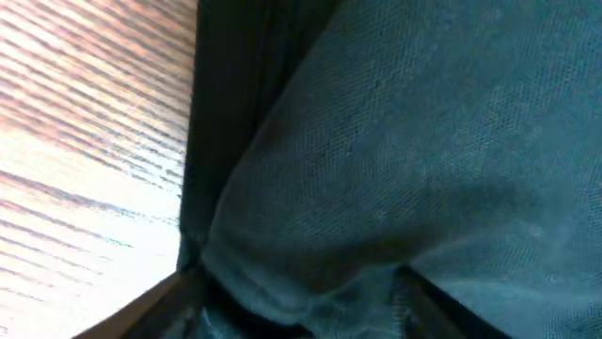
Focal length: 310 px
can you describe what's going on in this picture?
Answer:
a dark bluish-green piece of fabric, bunched and folded, fills most of the view. it's lying on a light surface with thin brown lines like wood grain, which is bright on the left. two blurry dark shapes, probably the gripper's fingertips, show at the bottom edge.
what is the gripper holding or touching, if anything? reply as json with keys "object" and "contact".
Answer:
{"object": "dark bluish-green fabric", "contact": "appears to be touching or gripping it"}
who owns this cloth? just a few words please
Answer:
can't tell from the photo
